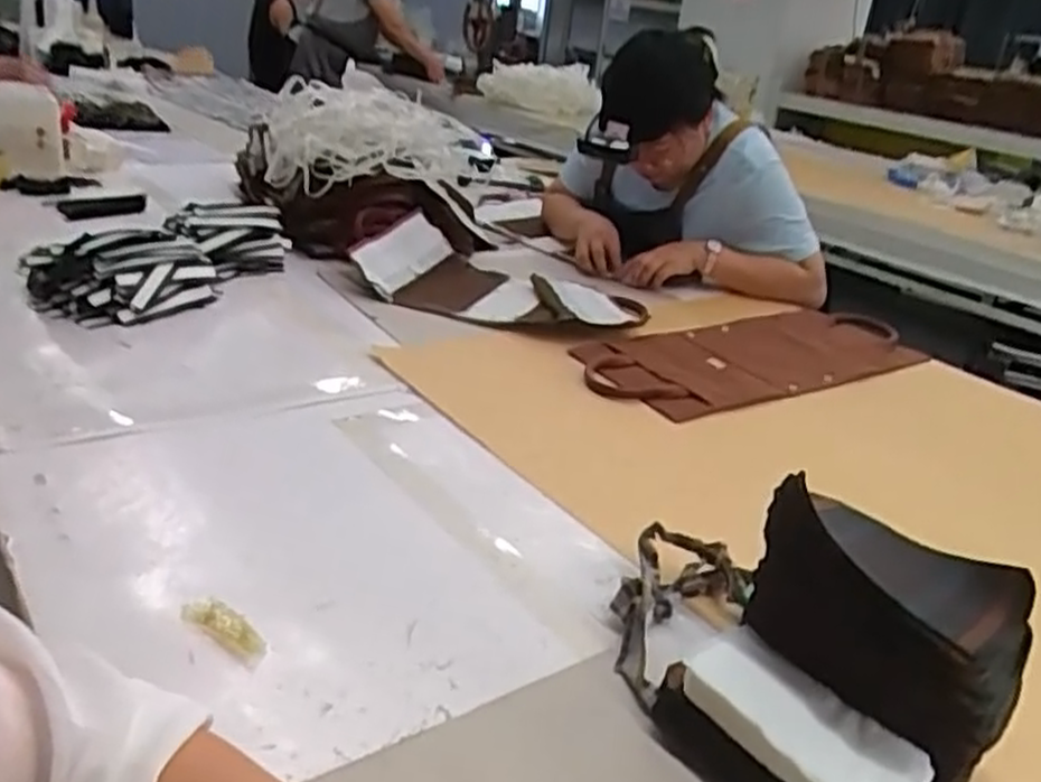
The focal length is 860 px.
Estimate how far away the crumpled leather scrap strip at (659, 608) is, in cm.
68.8
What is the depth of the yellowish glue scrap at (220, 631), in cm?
63.1
